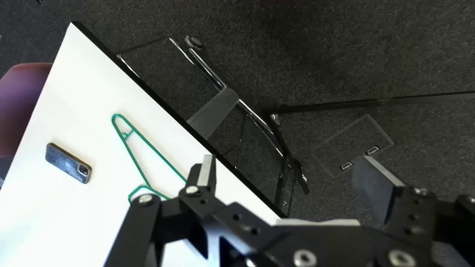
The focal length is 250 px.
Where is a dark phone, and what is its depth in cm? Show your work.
Position in the image: (69, 163)
Opposite edges: (46, 149), (90, 177)
Size in pixels = √((90 − 46)² + (177 − 149)²) = 52 px
Actual size ≈ 15.5 cm
Depth = focal length × actual size / size in pixels = 250 × 15.5 / 52 = 74.5 cm
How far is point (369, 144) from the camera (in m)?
1.266
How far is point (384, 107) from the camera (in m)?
1.176
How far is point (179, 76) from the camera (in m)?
1.380
